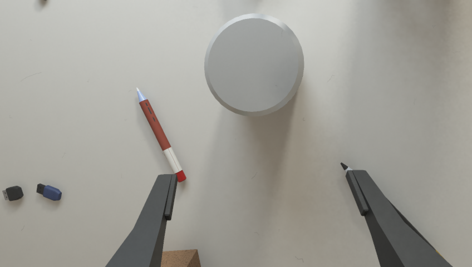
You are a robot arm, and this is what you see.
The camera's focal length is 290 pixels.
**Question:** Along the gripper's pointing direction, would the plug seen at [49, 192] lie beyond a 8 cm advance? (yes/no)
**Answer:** yes

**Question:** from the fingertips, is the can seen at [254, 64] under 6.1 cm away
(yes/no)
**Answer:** no

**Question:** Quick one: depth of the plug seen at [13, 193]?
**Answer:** 40.0 cm

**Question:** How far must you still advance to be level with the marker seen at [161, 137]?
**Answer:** 16.8 cm

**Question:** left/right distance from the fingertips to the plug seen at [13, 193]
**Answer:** left 31.2 cm

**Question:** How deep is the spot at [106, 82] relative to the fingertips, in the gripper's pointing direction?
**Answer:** 22.4 cm

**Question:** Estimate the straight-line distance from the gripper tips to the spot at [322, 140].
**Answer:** 19.9 cm

